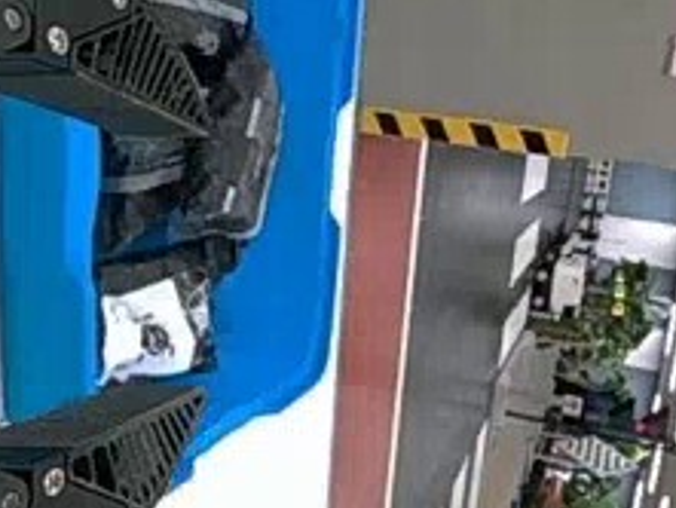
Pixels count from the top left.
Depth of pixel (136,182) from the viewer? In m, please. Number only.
0.342
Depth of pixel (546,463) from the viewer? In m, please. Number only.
10.800
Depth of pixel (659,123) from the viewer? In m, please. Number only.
2.113
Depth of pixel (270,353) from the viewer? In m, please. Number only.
0.489
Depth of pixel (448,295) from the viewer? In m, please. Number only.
4.517
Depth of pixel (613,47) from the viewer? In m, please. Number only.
2.139
